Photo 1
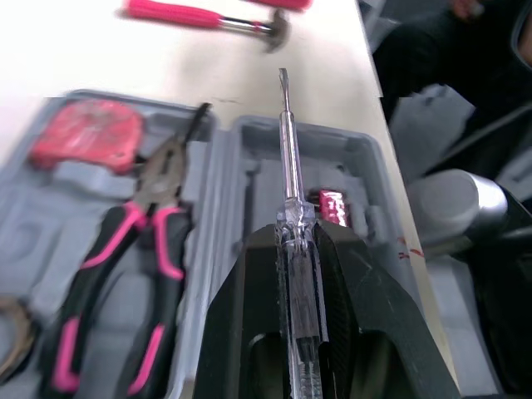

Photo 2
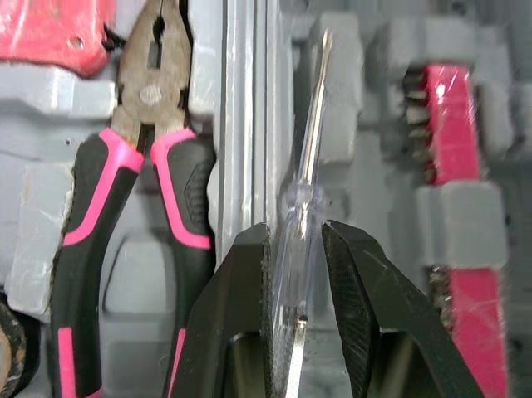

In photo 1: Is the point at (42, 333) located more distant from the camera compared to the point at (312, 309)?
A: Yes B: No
A: Yes
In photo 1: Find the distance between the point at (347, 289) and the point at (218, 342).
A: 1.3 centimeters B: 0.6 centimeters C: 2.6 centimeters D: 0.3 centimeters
C: 2.6 centimeters
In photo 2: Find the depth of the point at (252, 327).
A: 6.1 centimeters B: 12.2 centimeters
A: 6.1 centimeters
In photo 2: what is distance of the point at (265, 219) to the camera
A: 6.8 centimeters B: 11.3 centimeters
B: 11.3 centimeters
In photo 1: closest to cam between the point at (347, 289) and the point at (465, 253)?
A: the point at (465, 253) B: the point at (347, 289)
B: the point at (347, 289)
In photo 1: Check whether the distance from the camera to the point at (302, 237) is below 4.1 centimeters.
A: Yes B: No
B: No
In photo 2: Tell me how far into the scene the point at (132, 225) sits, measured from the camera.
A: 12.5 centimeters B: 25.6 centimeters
A: 12.5 centimeters
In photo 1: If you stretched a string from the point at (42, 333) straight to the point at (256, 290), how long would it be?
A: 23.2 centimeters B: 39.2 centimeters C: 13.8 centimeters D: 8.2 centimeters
C: 13.8 centimeters
